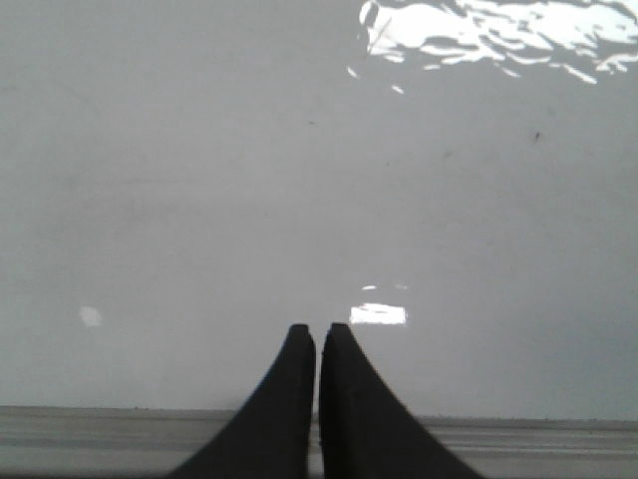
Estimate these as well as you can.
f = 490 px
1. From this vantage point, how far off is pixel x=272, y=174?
Pixel x=272, y=174 sits about 178 mm away.
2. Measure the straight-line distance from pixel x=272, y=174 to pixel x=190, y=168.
Roughly 30 mm in a straight line.
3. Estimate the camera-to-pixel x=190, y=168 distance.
Estimated at 179 mm.
